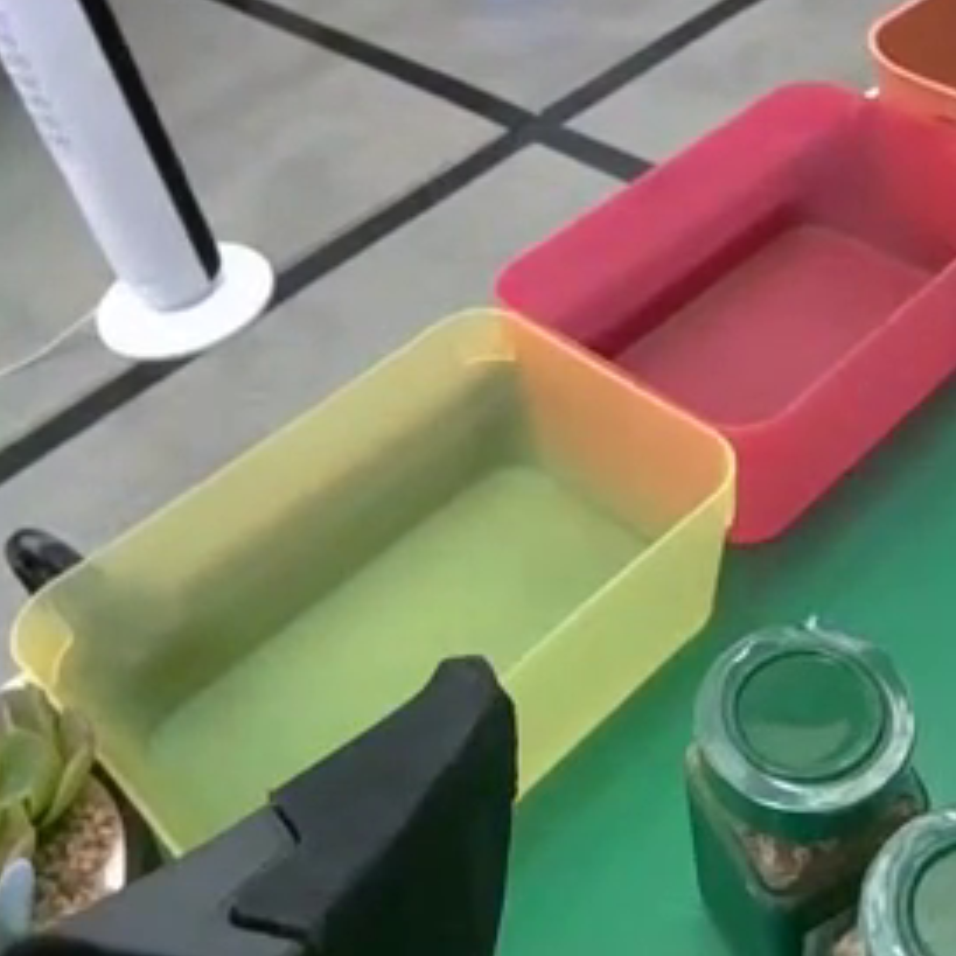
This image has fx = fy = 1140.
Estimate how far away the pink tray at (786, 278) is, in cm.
45.7
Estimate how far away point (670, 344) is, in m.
0.47
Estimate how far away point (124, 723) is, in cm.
35.3
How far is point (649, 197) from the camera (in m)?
0.45
